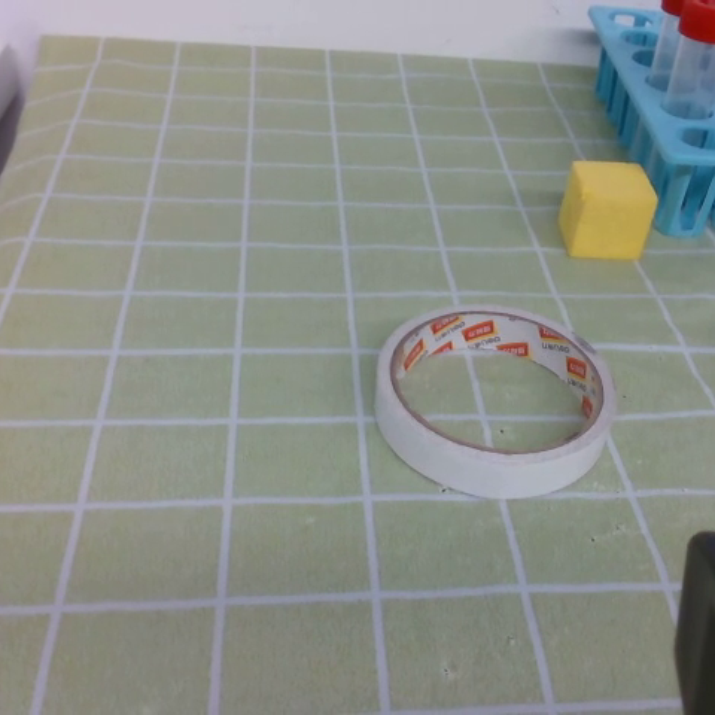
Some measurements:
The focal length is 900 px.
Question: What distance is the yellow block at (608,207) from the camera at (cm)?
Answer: Approximately 47.8 cm.

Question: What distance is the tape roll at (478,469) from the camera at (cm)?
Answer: Approximately 34.5 cm.

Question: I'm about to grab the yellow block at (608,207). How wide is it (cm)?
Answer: It measures about 5.0 cm.

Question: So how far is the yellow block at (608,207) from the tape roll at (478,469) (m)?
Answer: 0.197 m or so.

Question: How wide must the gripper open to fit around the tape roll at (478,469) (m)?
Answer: Something like 0.096 m.

